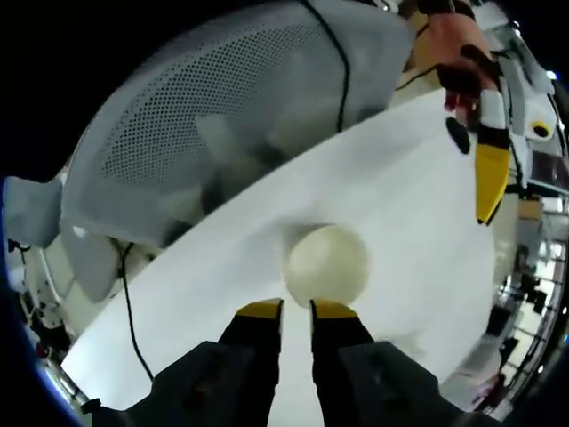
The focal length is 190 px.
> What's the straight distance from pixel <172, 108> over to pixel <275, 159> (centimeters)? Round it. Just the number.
16
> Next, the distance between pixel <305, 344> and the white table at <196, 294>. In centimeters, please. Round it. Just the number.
18
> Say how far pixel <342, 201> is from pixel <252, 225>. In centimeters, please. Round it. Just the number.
12
